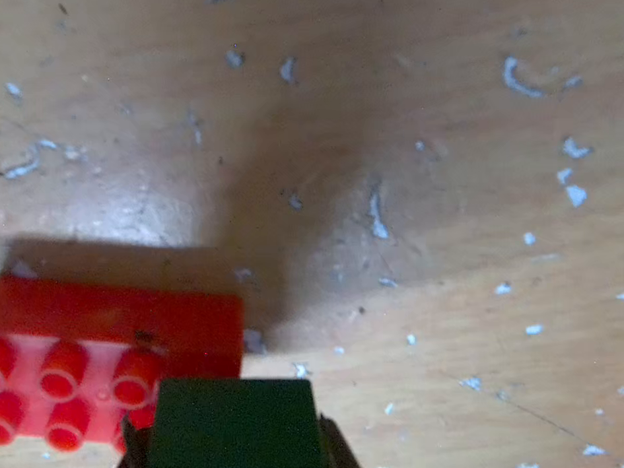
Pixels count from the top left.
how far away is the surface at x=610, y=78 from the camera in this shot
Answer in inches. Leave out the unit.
3.9
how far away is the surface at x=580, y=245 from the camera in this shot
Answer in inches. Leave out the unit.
4.7
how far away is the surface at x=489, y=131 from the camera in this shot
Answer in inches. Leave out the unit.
4.0
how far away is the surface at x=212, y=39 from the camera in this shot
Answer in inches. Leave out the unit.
3.3
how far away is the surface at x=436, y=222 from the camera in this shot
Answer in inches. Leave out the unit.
4.4
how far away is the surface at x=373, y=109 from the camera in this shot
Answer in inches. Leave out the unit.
3.7
